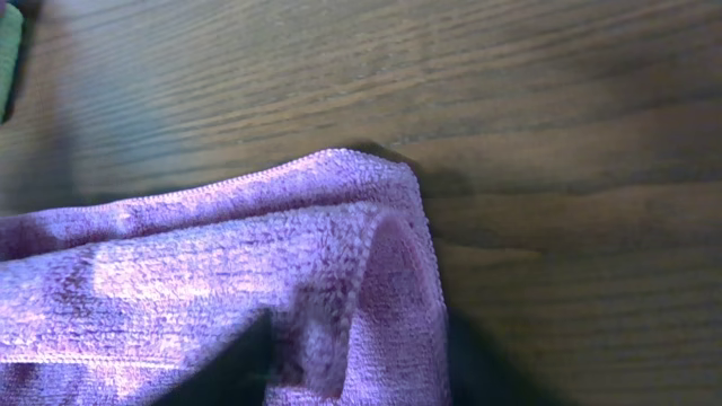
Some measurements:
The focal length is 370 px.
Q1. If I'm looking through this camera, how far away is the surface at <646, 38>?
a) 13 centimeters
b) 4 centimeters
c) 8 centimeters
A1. a

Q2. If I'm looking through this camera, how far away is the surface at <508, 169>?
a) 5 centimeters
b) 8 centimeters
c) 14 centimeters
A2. c

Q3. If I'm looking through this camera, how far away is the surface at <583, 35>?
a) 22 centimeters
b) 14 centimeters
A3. b

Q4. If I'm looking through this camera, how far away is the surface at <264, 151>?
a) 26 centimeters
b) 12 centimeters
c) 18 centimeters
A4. c

